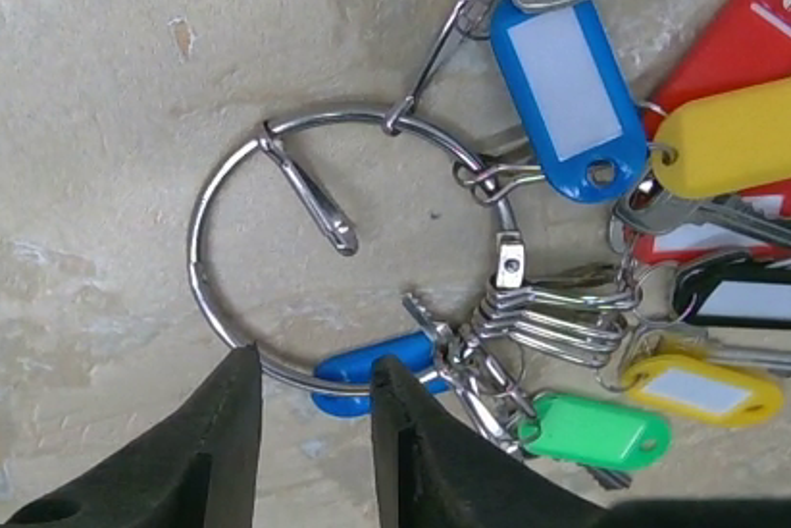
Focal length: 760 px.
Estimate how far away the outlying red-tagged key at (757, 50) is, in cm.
17.0
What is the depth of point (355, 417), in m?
0.227
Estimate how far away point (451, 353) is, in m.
0.209
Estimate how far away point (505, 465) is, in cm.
9.2
